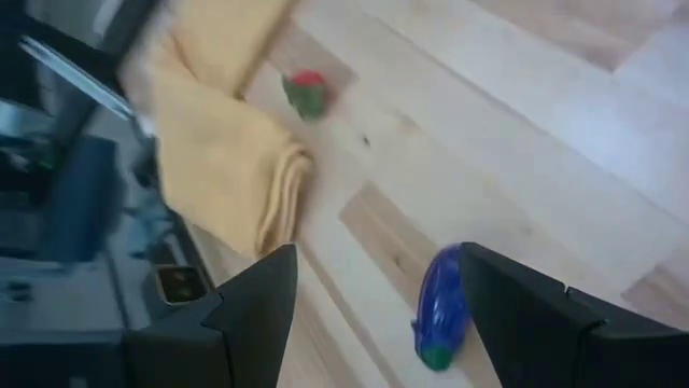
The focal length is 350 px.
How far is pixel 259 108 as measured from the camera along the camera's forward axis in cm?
34.5

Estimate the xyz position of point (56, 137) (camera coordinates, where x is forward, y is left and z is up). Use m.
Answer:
(0.590, 0.493, 0.100)

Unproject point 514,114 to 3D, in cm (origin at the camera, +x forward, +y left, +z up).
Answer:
(21.4, -10.3, 5.0)

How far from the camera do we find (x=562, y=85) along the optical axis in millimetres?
202

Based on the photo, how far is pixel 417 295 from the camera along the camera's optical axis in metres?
0.225

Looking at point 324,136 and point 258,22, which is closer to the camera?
point 324,136

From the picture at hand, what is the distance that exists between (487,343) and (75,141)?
71.3cm

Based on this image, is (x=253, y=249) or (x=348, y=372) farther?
(x=253, y=249)

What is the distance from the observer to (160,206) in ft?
1.341

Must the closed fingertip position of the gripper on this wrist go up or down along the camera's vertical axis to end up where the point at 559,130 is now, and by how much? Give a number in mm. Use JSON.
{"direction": "up", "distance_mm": 56}

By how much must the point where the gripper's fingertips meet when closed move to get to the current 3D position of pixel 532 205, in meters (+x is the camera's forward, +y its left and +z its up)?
(0.090, -0.096, 0.013)

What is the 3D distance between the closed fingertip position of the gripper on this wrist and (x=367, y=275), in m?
0.142

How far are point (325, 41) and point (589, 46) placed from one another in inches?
7.97

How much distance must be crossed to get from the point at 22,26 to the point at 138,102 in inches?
6.41

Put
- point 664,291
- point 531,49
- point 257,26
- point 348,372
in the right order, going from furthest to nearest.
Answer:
point 257,26 > point 348,372 > point 531,49 > point 664,291

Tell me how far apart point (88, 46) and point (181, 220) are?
0.358 metres

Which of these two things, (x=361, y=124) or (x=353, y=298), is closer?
(x=353, y=298)

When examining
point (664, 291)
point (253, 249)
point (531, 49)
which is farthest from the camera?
point (253, 249)

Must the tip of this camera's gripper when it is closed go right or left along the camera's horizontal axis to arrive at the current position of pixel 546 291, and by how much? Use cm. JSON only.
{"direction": "right", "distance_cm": 3.1}

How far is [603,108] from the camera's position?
0.621ft

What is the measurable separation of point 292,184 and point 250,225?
48 millimetres

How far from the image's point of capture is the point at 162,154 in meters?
0.385

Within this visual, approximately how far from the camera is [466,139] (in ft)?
0.745

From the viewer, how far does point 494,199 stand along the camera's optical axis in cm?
21.0

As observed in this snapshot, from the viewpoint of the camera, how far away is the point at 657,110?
0.177 m

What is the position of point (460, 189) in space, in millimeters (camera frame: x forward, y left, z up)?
(223, -73, 4)

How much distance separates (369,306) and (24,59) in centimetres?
60.7
